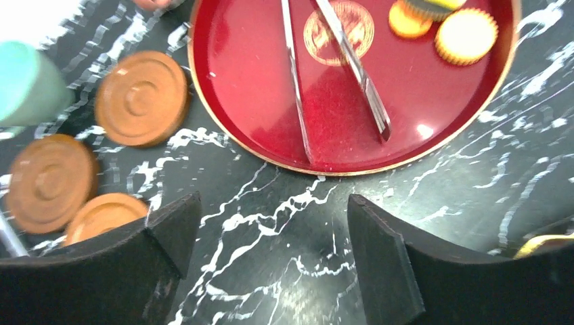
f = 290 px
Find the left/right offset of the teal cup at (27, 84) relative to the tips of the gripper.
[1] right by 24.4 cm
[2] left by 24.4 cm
[2]
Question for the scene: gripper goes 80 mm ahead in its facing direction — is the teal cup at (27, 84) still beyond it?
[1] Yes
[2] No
[1]
